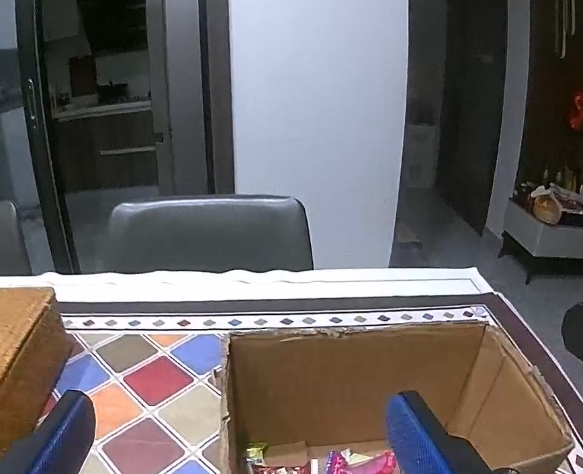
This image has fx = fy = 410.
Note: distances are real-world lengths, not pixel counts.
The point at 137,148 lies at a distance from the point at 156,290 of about 2.8 metres.
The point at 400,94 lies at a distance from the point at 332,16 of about 0.3 metres.
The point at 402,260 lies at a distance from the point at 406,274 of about 1.2 metres.
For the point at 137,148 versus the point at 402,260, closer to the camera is the point at 402,260.
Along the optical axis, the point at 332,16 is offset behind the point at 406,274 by 0.5 metres.
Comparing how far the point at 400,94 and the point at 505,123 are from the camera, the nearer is the point at 400,94.
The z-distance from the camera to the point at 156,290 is 0.6 metres.
